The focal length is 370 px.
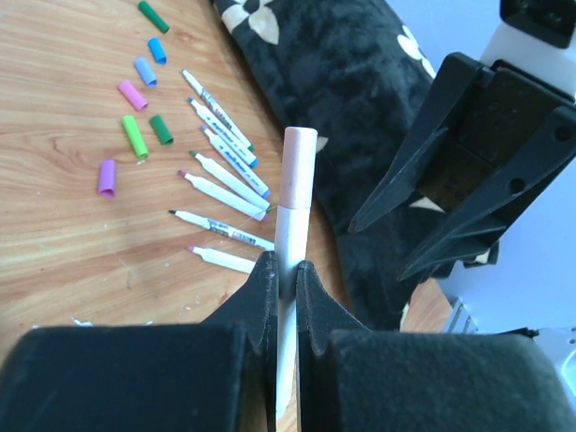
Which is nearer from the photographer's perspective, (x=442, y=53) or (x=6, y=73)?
(x=6, y=73)

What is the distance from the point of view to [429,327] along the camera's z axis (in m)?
0.602

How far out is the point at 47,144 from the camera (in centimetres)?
28.3

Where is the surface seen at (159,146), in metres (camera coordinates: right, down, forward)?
(-0.129, -0.070, 0.368)

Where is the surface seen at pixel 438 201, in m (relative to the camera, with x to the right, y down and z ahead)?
(0.108, -0.010, 0.263)

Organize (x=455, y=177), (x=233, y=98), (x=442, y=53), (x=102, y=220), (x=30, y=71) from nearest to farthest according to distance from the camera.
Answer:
(x=455, y=177) → (x=102, y=220) → (x=30, y=71) → (x=233, y=98) → (x=442, y=53)

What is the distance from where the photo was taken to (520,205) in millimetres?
218

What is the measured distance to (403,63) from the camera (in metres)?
0.506

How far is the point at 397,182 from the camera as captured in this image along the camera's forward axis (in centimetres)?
23.4

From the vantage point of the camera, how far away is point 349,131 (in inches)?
18.87

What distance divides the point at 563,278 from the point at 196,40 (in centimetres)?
74.5

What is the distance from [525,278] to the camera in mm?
695

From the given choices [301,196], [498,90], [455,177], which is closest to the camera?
[301,196]

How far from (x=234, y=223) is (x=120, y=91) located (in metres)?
0.174

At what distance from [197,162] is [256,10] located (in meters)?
0.288

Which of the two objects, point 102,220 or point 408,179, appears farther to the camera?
point 102,220

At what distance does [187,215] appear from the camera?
33.9 centimetres

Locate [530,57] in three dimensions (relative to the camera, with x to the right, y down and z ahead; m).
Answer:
(0.134, -0.088, 0.201)

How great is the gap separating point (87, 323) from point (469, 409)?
26.1 centimetres

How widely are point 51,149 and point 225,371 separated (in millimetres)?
313

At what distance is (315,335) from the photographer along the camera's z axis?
0.073m

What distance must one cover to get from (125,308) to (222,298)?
8.9 centimetres

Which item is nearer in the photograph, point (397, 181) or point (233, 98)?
point (397, 181)
